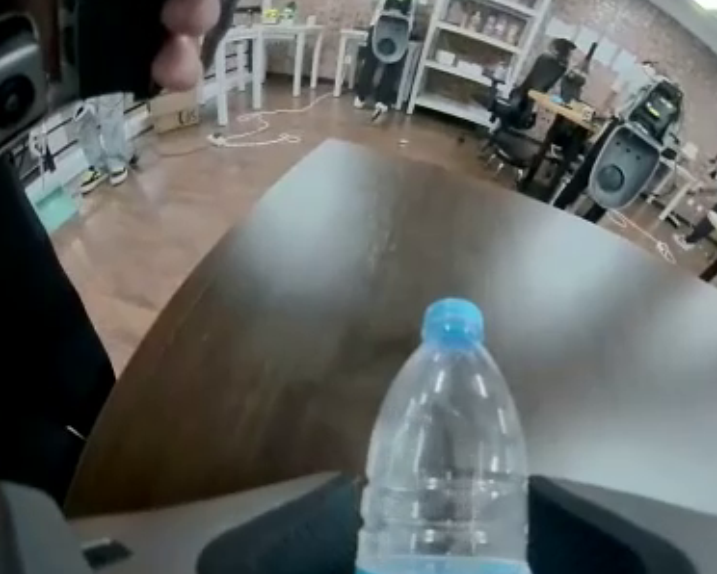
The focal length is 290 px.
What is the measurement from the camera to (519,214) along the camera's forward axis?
31.0cm

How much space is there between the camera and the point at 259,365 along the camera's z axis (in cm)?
17.5

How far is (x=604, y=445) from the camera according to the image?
5.08 inches

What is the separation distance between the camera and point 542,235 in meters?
0.29

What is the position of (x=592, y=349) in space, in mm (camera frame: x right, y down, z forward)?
(192, 48, 185)

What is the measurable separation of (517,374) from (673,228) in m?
4.88

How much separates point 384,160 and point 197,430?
1.124ft

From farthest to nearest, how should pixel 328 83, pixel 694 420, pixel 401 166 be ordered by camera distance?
pixel 328 83
pixel 401 166
pixel 694 420

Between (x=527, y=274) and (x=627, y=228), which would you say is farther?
(x=627, y=228)

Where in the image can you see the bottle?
(438, 573)

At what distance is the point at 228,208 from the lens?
185.1 cm

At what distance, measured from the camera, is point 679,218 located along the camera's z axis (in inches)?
111.41

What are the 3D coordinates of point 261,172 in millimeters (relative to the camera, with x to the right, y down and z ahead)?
(-723, -824, 2150)

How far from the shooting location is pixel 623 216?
235.5cm

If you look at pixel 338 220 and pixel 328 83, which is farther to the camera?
pixel 328 83

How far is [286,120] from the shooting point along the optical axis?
2.84 meters

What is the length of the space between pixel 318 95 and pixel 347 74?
690 mm

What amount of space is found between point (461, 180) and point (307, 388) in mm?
313
